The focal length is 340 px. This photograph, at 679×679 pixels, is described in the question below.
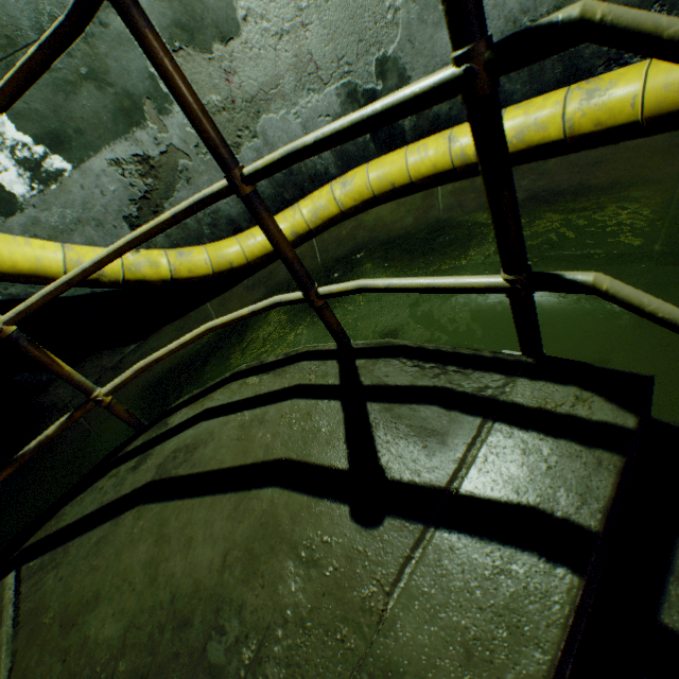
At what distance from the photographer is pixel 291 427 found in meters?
1.22

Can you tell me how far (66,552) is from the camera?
4.29 ft

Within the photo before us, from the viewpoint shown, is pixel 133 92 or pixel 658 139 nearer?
pixel 658 139

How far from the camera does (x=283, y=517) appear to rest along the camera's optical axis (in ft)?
3.19

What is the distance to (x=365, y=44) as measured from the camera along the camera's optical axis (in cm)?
331

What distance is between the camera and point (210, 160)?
4.08 meters

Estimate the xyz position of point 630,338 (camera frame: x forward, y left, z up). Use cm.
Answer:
(192, -165, 0)

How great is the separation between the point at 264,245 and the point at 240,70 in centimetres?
180

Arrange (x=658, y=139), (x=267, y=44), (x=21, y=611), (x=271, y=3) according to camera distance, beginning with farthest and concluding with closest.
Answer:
1. (x=267, y=44)
2. (x=271, y=3)
3. (x=658, y=139)
4. (x=21, y=611)

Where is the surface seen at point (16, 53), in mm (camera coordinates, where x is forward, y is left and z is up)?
(3111, 2961, 2620)

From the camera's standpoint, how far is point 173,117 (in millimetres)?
3771

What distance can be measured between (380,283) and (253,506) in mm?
807

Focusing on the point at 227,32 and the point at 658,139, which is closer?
the point at 658,139

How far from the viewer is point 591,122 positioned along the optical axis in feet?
8.61

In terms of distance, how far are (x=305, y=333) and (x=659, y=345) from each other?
2.75m

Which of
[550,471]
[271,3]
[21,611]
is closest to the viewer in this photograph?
[550,471]

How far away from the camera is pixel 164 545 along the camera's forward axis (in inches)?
43.4

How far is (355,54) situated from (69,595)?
4.47 m

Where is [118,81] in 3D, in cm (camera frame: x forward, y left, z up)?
(348, 227, 265)

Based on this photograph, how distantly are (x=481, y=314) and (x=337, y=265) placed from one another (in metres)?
1.92

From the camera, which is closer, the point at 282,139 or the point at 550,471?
the point at 550,471

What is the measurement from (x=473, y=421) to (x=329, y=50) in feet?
13.2

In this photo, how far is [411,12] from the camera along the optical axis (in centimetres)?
303
